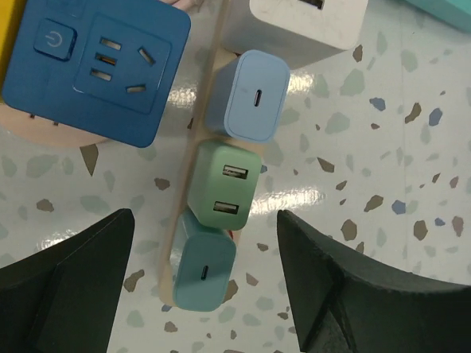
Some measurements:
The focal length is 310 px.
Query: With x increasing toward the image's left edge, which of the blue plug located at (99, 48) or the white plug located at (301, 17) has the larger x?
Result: The blue plug.
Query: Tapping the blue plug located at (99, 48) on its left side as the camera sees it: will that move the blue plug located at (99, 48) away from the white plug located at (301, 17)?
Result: No.
